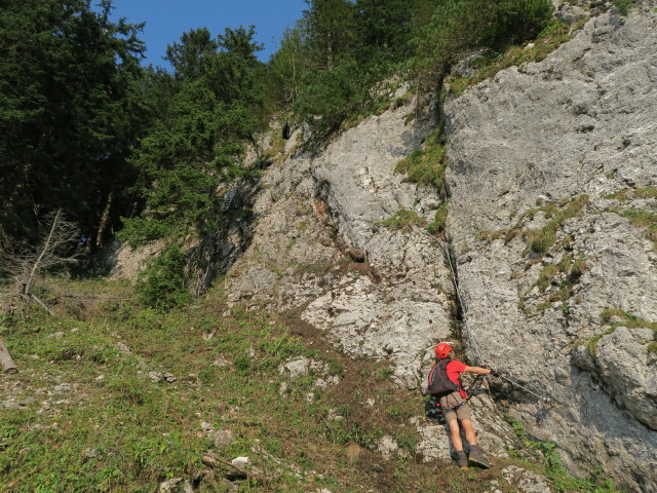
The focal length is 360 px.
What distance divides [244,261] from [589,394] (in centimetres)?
1238

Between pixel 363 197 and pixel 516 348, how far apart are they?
8.22 metres

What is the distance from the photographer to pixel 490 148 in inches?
428

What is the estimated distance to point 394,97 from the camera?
56.5ft

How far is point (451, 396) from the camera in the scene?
664cm

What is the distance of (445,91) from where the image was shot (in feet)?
44.5

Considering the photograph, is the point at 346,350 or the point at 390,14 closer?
the point at 346,350

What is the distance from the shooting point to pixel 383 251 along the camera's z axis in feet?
38.6

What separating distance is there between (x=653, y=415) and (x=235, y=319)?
10400mm

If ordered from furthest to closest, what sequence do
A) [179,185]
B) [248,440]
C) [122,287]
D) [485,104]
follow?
[122,287] > [179,185] > [485,104] > [248,440]

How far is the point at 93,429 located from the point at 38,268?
9.31 meters

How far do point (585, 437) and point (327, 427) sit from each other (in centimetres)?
444

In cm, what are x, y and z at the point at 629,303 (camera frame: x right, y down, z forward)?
(497, 94, 598)

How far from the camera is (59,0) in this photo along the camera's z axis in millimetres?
18812

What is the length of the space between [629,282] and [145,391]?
917 cm

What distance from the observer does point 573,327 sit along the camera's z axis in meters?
6.44

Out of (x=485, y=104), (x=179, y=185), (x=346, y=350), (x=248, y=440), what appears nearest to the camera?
(x=248, y=440)

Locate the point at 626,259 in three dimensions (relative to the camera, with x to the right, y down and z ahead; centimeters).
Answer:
(525, 23, 638)

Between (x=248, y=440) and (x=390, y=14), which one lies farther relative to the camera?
(x=390, y=14)

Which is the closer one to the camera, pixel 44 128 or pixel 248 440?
pixel 248 440

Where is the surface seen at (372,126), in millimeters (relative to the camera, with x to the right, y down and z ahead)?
(1989, -5451, 16516)

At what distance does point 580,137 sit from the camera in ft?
30.3

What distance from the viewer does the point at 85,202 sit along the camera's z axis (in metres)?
20.4
